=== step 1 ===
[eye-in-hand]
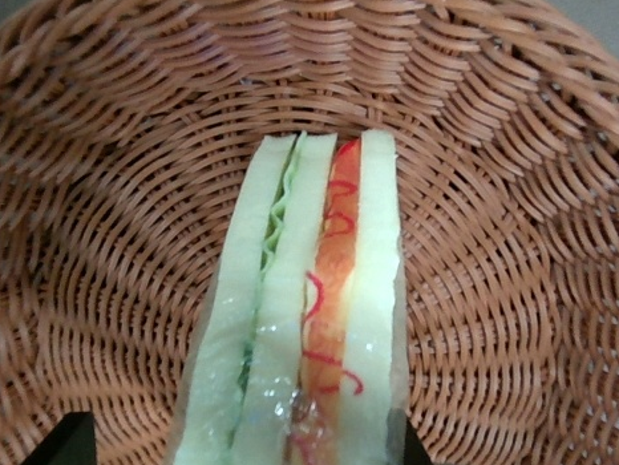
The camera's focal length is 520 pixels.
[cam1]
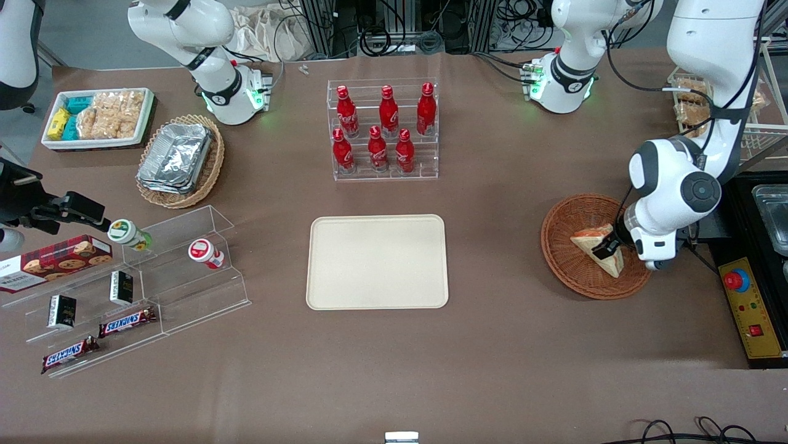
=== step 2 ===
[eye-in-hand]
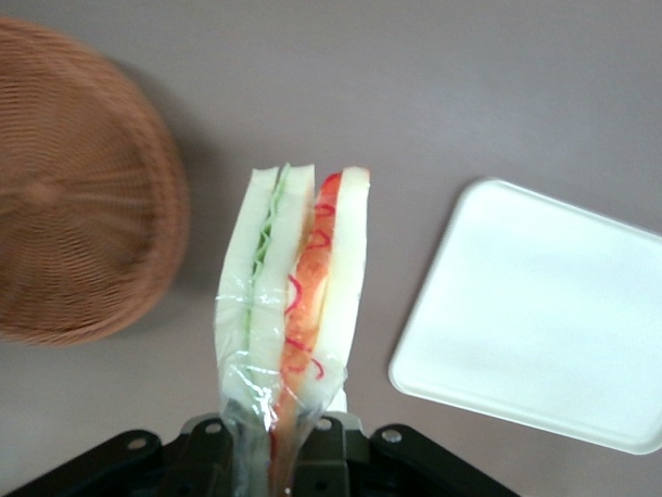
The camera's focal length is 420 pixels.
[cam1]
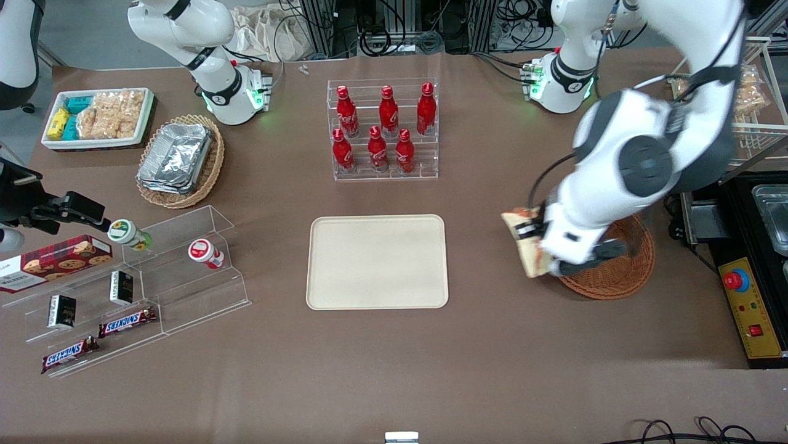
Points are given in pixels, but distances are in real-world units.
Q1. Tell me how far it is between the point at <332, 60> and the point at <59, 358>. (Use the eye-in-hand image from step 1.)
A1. Close to 16.4 cm.

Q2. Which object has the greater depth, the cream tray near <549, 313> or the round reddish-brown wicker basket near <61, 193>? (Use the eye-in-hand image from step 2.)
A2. The cream tray is more distant.

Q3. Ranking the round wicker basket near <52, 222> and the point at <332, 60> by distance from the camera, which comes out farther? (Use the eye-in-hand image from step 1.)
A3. It would be the round wicker basket near <52, 222>.

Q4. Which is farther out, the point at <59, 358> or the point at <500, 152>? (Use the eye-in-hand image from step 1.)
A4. The point at <59, 358> is deeper.

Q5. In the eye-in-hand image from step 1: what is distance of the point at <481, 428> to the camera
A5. It's 20.8 cm away.

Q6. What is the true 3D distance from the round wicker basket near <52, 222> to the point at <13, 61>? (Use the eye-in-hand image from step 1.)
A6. It's about 7.3 cm.

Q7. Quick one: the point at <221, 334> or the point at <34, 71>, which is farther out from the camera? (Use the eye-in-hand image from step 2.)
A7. The point at <34, 71> is deeper.

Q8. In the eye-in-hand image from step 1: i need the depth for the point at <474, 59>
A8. It's roughly 15.6 cm from the lens.

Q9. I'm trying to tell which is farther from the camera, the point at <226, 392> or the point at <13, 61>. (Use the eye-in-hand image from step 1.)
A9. The point at <13, 61> is further.

